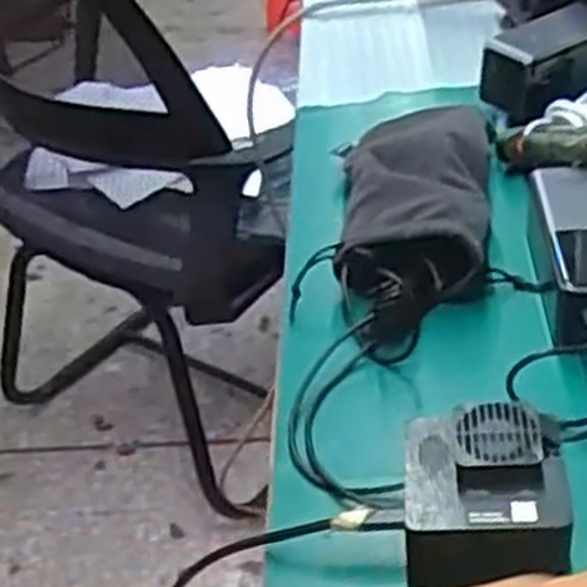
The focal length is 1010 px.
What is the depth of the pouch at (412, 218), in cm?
67.9
